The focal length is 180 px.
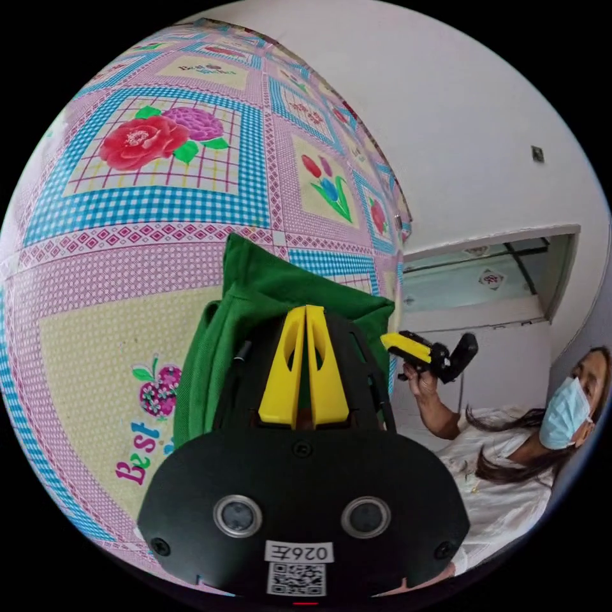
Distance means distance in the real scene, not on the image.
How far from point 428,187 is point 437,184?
0.183ft

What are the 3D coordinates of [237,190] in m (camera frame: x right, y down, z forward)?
(-0.077, -0.133, 0.160)

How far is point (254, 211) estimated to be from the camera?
176 millimetres

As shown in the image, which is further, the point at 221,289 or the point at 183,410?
the point at 221,289

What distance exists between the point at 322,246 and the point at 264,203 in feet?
0.360

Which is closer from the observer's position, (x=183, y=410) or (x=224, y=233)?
(x=183, y=410)

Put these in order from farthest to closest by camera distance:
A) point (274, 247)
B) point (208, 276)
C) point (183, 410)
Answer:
point (274, 247)
point (208, 276)
point (183, 410)

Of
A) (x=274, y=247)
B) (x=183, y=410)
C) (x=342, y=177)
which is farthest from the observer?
(x=342, y=177)

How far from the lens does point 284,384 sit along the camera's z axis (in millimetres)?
76

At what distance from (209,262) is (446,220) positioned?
1267 mm

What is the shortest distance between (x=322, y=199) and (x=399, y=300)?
18.46 inches

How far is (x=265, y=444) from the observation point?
0.047 meters

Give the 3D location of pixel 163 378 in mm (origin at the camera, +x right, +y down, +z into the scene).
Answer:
(-103, 47, 99)

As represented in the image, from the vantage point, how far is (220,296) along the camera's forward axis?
0.142m

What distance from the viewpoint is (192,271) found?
0.125m

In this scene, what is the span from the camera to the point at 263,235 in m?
0.183

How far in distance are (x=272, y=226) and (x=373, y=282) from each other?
0.904 ft

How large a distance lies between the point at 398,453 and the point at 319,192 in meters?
0.342

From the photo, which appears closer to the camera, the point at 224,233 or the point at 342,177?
the point at 224,233

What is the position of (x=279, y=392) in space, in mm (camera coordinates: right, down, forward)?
(-12, 34, 73)

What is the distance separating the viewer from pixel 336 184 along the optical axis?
1.056 feet

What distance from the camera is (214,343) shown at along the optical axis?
108 mm

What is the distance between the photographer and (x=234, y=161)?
156 mm
